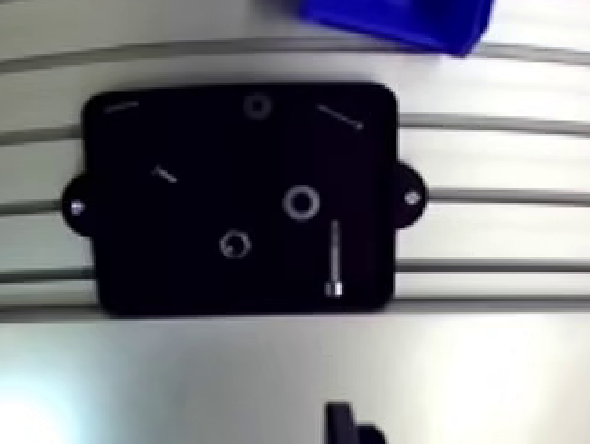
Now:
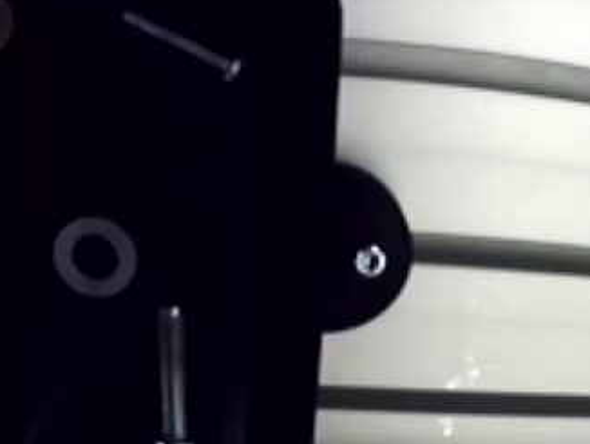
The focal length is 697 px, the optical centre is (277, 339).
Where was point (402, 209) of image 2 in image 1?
[424, 178]
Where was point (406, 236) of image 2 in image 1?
[425, 189]
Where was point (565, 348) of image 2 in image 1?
[498, 236]
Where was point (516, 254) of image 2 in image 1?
[470, 195]
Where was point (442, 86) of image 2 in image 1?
[434, 129]
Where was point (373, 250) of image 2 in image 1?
[412, 193]
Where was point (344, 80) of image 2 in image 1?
[397, 129]
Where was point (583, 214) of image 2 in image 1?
[496, 176]
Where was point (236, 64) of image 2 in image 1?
[360, 124]
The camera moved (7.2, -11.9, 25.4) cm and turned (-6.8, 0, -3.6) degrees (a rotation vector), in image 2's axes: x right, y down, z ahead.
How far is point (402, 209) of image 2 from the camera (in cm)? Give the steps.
Same point in image 1: (424, 178)
Lens distortion: too large to triangulate
Estimated depth ~ 17.9 cm
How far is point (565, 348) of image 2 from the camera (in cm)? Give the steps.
Same point in image 1: (498, 236)
Lens distortion: too large to triangulate
Estimated depth ~ 19.8 cm
